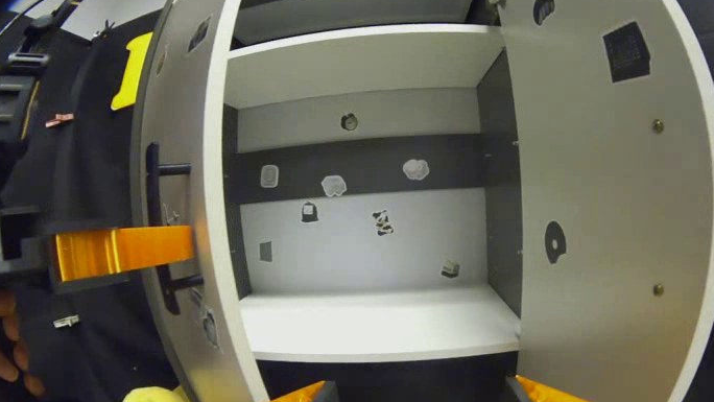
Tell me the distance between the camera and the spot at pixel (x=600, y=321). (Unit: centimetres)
Around 17.0 cm.
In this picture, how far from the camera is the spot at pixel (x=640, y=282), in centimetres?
The spot at pixel (x=640, y=282) sits about 13.1 cm away.
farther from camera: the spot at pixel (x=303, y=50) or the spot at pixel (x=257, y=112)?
The spot at pixel (x=257, y=112) is the more distant one.
